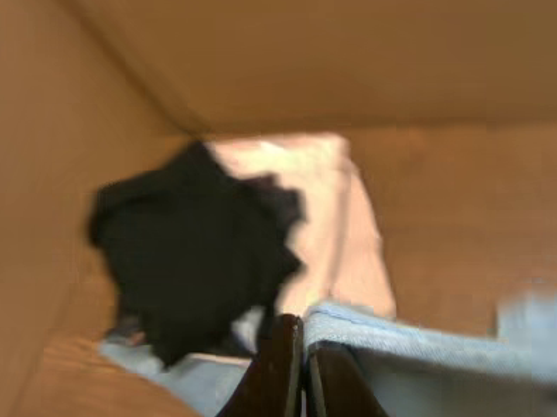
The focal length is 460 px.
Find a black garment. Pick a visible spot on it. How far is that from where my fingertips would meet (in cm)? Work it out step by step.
Where the fingertips would meet: pixel (303, 339), depth ≈ 9.5 cm
Black garment: pixel (188, 237), depth ≈ 49.7 cm
Ahead = object depth - fingertip depth = 49.7 - 9.5 = 40.2 cm
Right of the fingertips ≈ -12.9 cm
Down from the fingertips ≈ 3.2 cm
Distance = √(ahead² + right² + down²) = √(40.2² + (-12.9)² + 3.2²) = 42.3 cm
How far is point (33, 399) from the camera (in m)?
0.60
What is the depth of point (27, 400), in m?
0.60
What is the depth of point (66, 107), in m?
0.68
